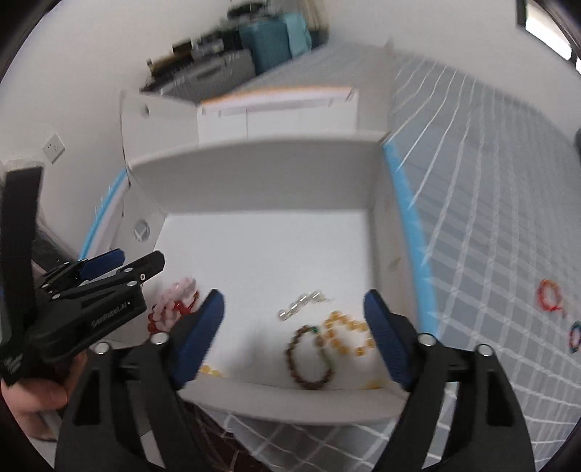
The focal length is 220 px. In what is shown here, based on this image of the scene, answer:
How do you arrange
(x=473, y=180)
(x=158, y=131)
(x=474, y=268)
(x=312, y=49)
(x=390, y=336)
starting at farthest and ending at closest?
(x=312, y=49) → (x=473, y=180) → (x=158, y=131) → (x=474, y=268) → (x=390, y=336)

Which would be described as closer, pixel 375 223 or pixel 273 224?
pixel 375 223

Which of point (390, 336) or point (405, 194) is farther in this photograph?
point (405, 194)

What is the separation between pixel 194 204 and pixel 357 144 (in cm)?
24.3

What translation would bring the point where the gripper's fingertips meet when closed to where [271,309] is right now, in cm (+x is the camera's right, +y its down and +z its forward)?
(-2.9, 4.5, 11.3)

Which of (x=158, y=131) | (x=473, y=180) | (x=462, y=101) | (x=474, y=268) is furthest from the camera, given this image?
(x=462, y=101)

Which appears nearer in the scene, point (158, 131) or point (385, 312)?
point (385, 312)

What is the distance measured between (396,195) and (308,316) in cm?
15.3

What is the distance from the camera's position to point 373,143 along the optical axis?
203 millimetres

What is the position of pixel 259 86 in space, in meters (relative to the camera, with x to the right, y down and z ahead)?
(-0.135, -0.542, 0.668)

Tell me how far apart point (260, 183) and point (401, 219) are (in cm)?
17.5

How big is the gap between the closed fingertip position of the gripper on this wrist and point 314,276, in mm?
130

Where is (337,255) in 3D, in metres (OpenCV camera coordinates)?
(0.049, 0.022, 0.269)

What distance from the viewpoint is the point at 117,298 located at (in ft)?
0.320

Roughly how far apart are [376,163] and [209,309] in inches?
8.48

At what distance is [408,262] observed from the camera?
0.138 m

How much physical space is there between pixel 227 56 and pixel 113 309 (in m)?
0.964

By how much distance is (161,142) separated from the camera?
0.308 metres

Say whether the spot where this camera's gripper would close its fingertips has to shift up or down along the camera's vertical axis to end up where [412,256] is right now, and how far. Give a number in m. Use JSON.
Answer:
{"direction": "up", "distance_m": 0.023}

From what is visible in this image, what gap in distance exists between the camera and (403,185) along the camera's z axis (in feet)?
0.549

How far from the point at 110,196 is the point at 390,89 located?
1.159 ft

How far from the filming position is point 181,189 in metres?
0.282

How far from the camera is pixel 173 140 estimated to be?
1.127ft

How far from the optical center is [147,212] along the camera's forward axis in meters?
0.292

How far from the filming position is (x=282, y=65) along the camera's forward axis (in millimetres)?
769

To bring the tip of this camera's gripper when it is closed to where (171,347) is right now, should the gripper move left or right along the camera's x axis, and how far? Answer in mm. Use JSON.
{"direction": "left", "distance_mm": 47}

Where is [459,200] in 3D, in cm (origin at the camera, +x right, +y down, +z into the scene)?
(27.3, -6.0, 30.0)
